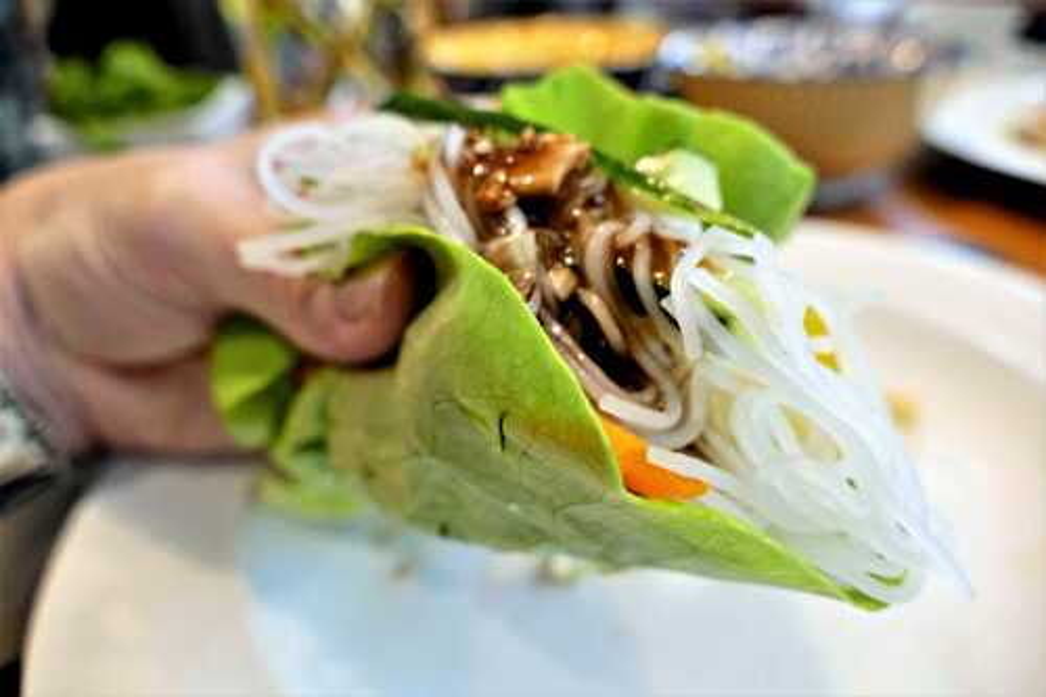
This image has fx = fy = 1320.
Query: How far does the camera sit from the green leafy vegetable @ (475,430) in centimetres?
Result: The green leafy vegetable @ (475,430) sits about 22.6cm away.
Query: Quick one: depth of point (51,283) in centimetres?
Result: The depth is 29.5cm.
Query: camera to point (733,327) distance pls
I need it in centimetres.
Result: Maybe 22.1cm.
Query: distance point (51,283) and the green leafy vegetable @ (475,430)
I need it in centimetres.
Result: Around 12.2cm.
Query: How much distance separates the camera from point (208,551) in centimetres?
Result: Estimated at 29.4cm.
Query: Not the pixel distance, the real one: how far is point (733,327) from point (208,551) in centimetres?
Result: 13.7cm
